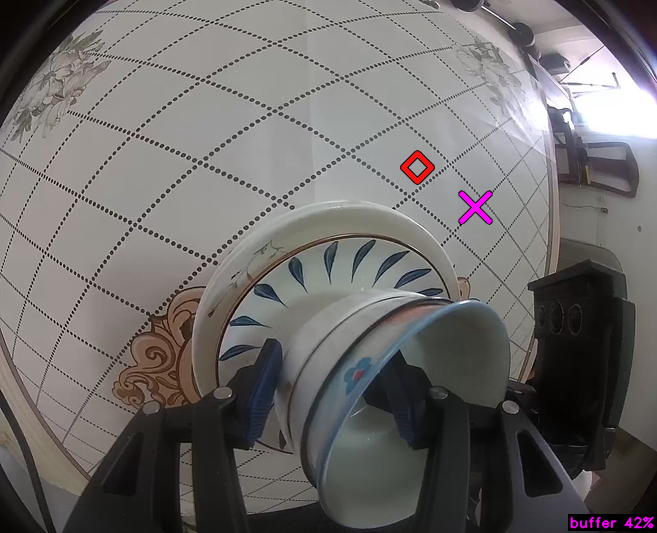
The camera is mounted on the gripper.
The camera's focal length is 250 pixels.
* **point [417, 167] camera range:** 7.2 inches
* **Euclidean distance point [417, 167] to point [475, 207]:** 3.3 inches
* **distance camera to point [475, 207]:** 8.5 inches
